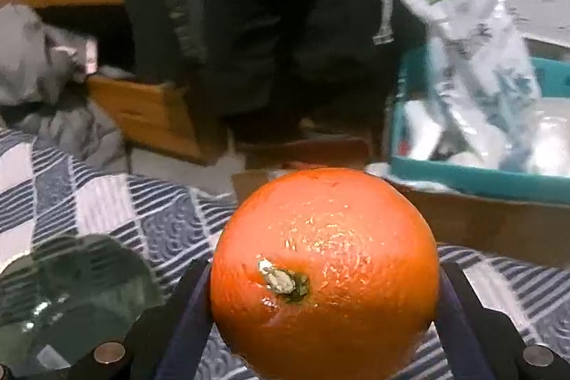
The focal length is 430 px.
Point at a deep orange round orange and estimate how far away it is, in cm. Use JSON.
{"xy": [324, 279], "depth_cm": 9.5}
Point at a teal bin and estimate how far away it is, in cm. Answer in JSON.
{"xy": [560, 80], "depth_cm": 65.3}
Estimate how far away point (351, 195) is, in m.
0.109
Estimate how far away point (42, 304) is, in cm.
37.3
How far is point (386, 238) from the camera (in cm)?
10.1
